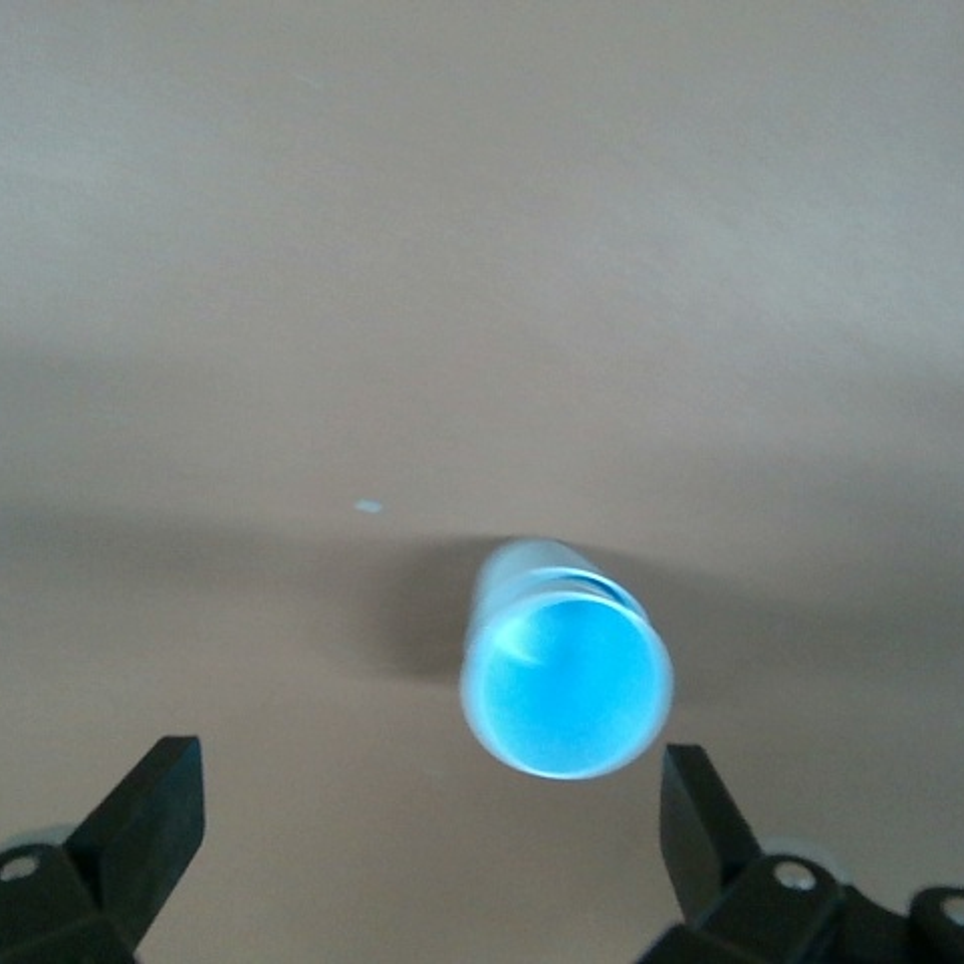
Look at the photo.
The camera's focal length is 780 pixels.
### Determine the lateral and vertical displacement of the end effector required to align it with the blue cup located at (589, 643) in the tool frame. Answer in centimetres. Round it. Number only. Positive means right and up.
6, -3

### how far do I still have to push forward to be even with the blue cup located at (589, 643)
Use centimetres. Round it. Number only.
21

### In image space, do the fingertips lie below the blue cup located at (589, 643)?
yes

